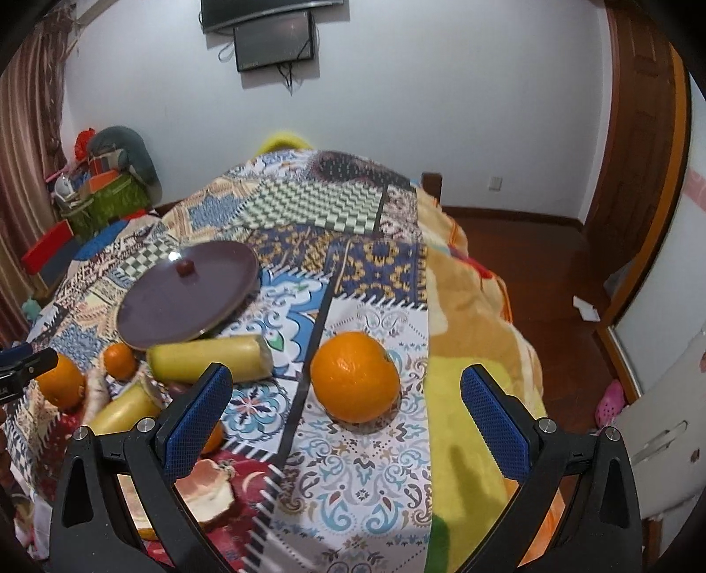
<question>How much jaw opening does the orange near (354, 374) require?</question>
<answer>5.6 cm.</answer>
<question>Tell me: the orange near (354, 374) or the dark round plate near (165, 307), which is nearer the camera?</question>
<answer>The orange.</answer>
